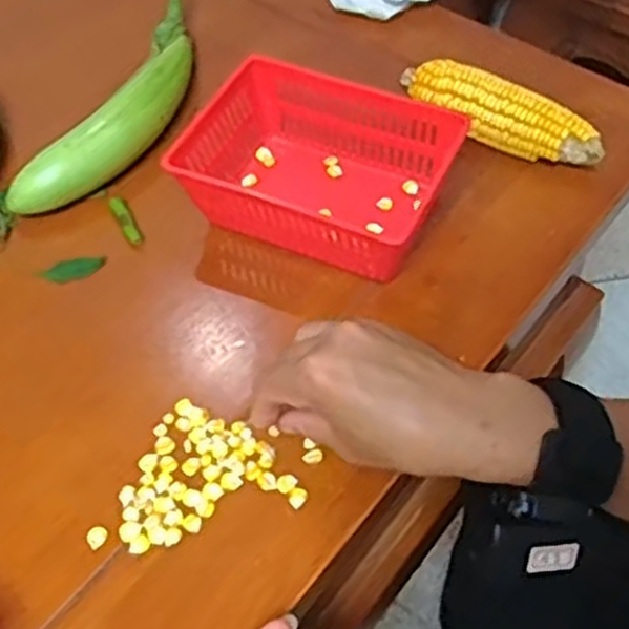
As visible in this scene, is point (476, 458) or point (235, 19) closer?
point (476, 458)

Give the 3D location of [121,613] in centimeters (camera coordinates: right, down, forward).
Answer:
(-9.0, 14.0, 40.1)

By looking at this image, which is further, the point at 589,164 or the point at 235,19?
the point at 235,19

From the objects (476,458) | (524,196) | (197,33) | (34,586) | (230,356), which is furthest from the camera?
(197,33)

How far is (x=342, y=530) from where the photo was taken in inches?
16.51

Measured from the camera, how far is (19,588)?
41.1 cm

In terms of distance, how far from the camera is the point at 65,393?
477 mm

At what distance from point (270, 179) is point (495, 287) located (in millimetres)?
171

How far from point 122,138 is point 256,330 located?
0.559ft

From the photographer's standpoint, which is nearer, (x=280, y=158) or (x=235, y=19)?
(x=280, y=158)

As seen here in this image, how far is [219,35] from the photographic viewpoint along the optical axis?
0.654 metres

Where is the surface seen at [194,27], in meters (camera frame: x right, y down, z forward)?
(-0.094, -0.226, 0.658)

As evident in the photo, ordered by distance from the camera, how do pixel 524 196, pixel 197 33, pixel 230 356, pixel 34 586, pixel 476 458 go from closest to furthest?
pixel 476 458, pixel 34 586, pixel 230 356, pixel 524 196, pixel 197 33

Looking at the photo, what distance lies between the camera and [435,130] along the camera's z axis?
519 millimetres

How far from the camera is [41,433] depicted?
0.464 metres

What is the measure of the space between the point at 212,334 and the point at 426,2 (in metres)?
0.331

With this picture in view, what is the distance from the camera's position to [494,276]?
495 mm

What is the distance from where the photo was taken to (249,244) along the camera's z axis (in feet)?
1.719

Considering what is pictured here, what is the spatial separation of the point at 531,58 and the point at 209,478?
398 millimetres

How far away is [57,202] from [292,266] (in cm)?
16.0

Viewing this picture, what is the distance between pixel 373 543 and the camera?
24.77 inches

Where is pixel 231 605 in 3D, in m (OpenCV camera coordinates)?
(-0.039, 0.137, 0.401)
